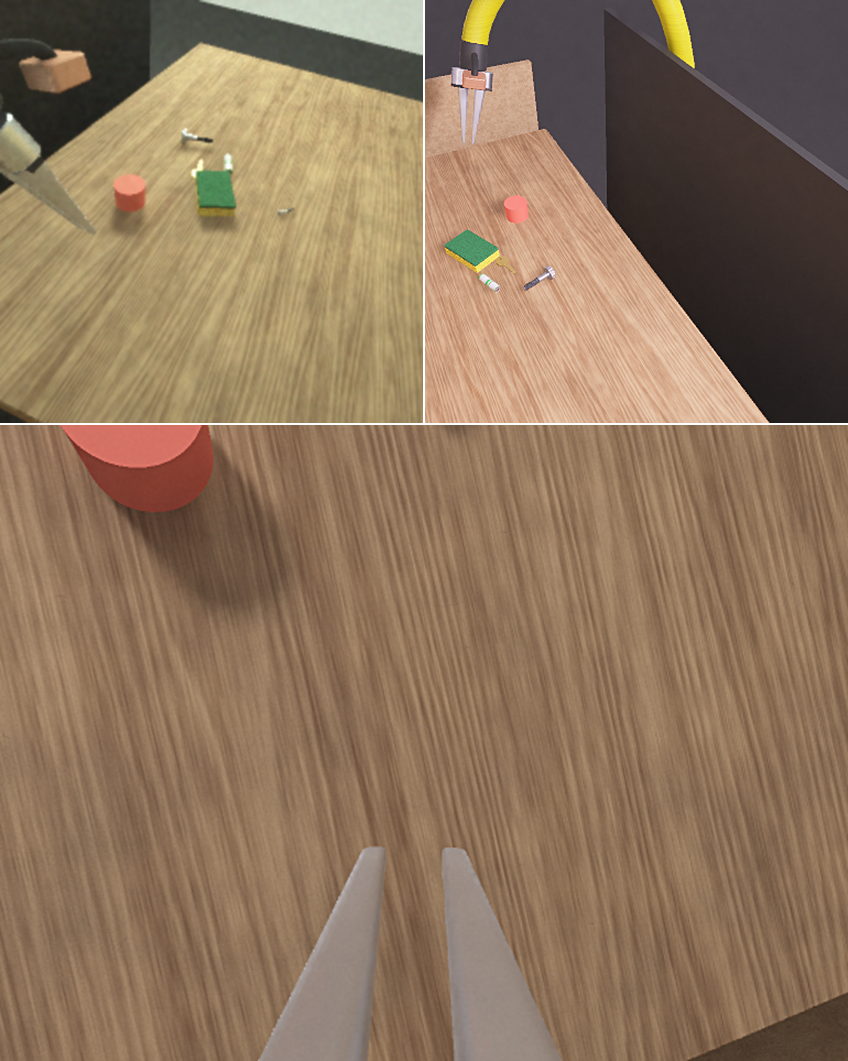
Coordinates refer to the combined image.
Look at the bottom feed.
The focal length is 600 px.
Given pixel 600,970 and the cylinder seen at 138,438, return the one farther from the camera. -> pixel 600,970
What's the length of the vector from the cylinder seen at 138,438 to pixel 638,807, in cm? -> about 26.6 centimetres
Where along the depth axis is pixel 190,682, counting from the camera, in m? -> about 0.248 metres
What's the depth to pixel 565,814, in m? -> about 0.290 metres
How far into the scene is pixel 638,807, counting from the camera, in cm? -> about 30.0 centimetres
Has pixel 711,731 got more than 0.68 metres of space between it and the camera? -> no
